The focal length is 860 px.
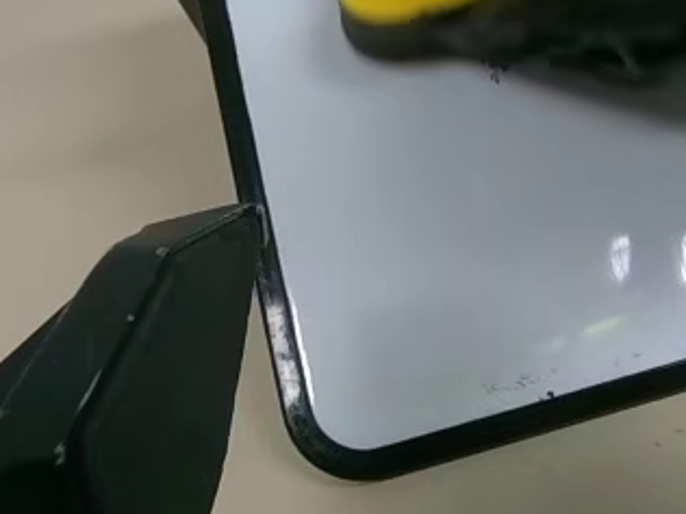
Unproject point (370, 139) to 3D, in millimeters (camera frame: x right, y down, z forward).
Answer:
(5, -22, 164)

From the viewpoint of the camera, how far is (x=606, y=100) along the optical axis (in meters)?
0.16

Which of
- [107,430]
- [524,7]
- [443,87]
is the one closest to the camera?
[107,430]

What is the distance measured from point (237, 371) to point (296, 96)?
83 mm

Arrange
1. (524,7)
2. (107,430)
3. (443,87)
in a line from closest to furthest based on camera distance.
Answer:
(107,430), (524,7), (443,87)

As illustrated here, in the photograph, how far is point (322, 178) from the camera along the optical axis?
0.534 feet

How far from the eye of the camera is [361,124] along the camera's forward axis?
16.5cm

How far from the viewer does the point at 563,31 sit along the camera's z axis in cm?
13.3

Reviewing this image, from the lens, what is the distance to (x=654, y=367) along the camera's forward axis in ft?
0.48

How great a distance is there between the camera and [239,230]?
0.324 ft

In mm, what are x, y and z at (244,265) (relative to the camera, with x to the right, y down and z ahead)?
(-11, 1, 100)

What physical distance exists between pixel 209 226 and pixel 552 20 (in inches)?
2.85

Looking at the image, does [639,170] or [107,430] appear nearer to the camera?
[107,430]

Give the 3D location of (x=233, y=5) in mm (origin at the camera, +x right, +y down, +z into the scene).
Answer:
(-22, -51, 173)

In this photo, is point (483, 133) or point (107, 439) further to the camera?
point (483, 133)

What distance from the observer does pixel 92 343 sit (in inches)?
2.82

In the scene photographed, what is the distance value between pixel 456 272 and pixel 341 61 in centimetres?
4.8

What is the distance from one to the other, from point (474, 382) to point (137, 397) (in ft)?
0.29

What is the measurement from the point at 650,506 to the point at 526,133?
0.231 ft

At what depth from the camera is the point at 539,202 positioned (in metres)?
0.16

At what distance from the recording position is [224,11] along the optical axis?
0.571 feet
